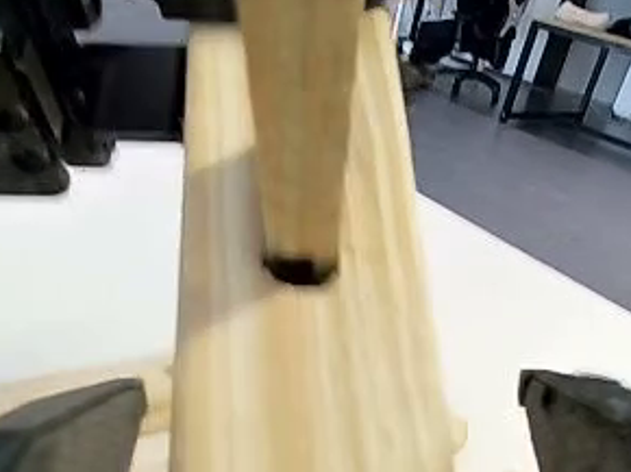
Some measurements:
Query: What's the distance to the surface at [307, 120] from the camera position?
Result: Approximately 0.078 m
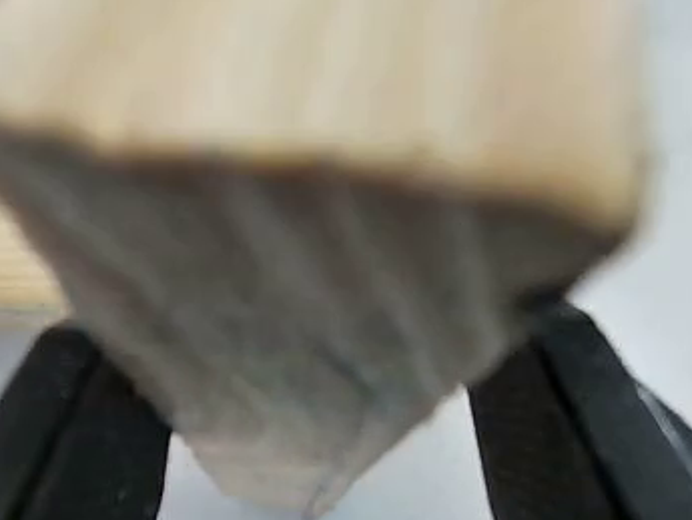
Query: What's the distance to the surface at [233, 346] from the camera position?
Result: Approximately 0.059 m
